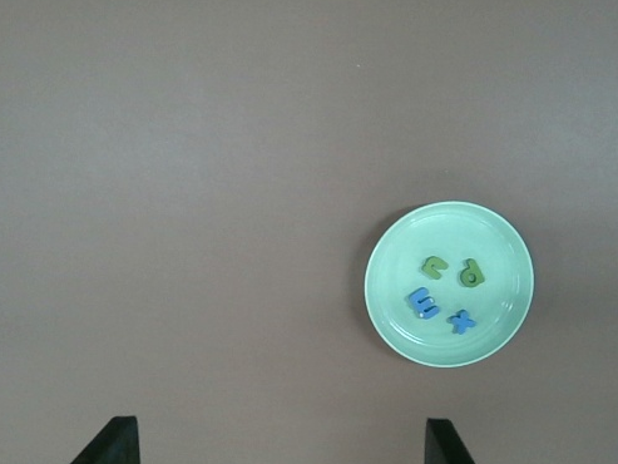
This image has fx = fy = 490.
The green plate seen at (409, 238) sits 0.58 m from the camera.
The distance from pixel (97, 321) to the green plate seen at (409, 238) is 0.40 m.
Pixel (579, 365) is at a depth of 0.60 m.
